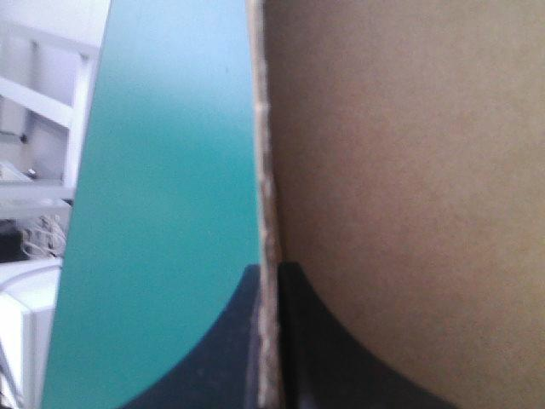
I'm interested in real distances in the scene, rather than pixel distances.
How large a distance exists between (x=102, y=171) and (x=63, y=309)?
15.2 cm

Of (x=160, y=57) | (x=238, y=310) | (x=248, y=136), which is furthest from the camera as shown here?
(x=160, y=57)

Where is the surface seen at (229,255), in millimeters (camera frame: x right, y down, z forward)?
(-29, 52, 305)

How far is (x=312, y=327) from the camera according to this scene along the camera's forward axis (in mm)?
83

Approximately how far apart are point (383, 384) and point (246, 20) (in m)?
0.27

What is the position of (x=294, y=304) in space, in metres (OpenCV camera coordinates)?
(0.005, 0.026, 0.092)

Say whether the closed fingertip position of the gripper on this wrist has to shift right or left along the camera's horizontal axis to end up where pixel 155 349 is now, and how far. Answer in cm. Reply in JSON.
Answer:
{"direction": "left", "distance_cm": 9.5}

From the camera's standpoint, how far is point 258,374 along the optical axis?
0.07m

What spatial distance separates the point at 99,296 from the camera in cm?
39.7

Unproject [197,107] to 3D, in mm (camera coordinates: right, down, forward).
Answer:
(-55, -59, 328)

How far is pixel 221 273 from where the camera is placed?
1.020 feet

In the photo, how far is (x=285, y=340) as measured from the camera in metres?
0.09

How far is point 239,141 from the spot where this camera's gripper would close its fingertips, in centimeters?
19.1

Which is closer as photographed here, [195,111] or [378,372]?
[378,372]

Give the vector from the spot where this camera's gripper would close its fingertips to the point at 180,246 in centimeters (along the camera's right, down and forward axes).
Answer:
(-7.2, 1.9, 21.9)

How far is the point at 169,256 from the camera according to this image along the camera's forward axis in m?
0.35

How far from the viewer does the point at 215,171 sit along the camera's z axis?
1.032 feet

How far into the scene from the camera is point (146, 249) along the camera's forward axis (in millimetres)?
366

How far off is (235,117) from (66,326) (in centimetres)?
29.4

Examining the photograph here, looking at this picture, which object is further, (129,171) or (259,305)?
(129,171)

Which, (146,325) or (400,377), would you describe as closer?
(400,377)

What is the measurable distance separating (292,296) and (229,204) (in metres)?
0.21

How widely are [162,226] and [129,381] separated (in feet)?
0.46

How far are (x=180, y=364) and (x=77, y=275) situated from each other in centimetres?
39.6

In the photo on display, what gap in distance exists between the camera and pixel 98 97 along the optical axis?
0.41m

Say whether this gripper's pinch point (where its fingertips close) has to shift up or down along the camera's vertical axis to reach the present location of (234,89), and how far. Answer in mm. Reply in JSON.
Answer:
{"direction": "up", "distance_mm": 99}

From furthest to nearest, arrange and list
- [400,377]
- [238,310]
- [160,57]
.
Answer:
[160,57], [238,310], [400,377]
